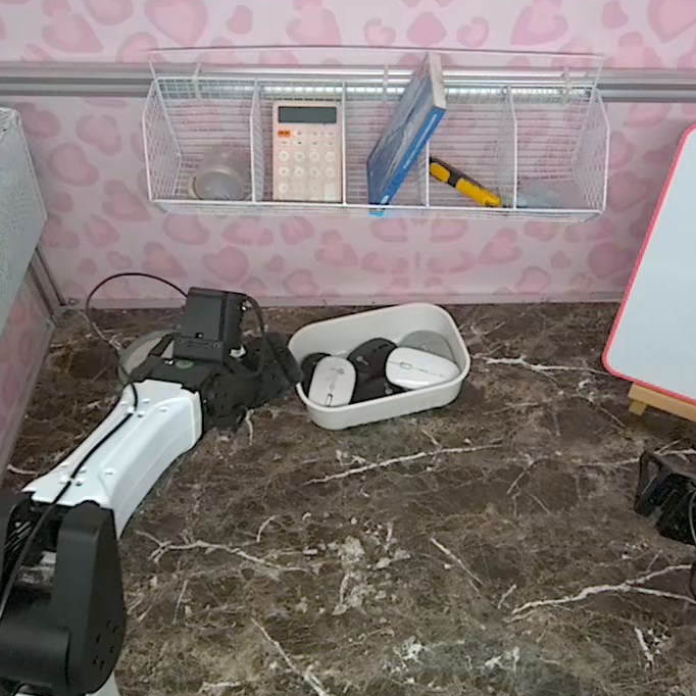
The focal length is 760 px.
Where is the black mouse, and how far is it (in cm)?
(368, 358), 111.4 cm
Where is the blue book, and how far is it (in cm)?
(408, 131), 90.7 cm
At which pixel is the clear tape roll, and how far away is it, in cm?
(213, 182), 99.6 cm
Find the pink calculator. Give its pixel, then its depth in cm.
(306, 133), 96.2 cm
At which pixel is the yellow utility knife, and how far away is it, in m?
(462, 184), 0.996 m
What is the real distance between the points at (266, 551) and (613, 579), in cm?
43.0
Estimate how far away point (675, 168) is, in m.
0.944
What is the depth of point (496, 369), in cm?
114.4
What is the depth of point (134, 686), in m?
0.857
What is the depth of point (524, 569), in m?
0.941
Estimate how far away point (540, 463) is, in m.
1.041
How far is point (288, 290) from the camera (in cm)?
127.4
